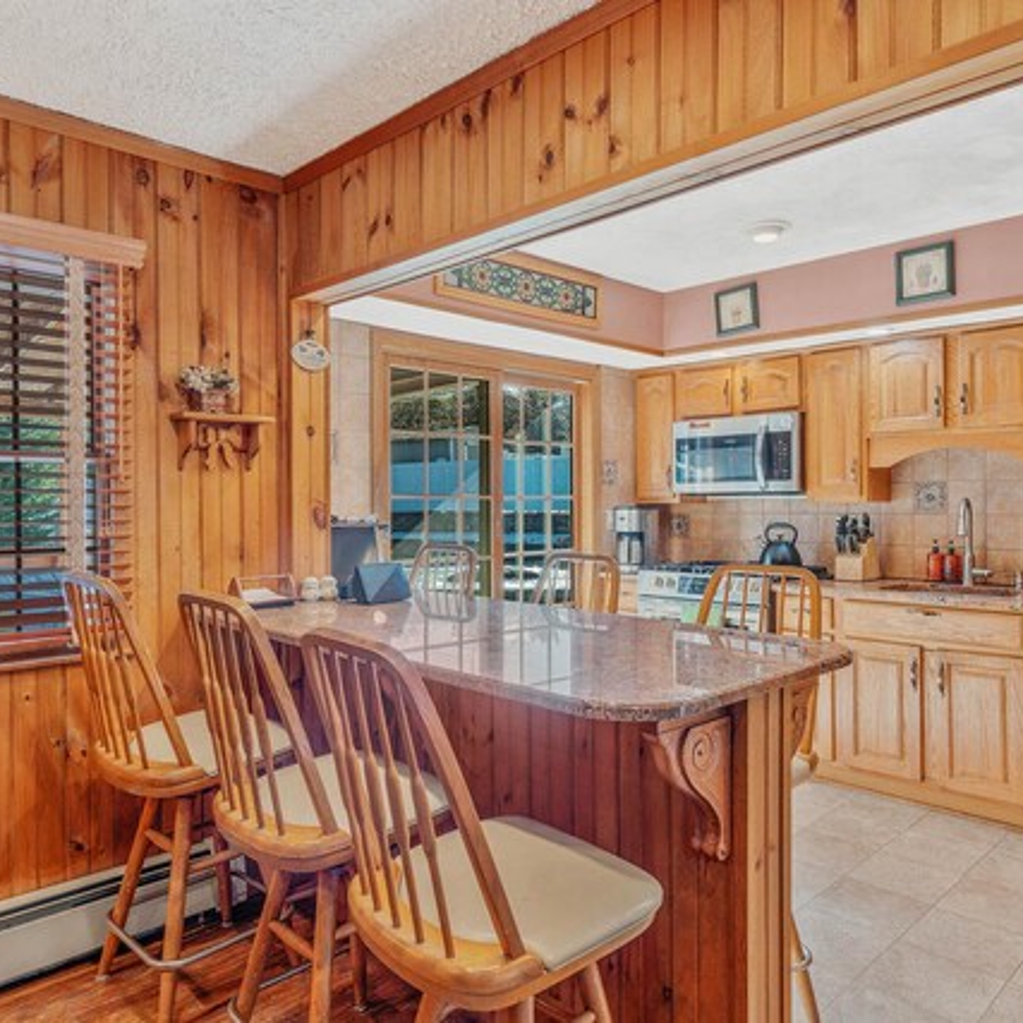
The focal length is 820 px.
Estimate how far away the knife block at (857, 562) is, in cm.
420.3
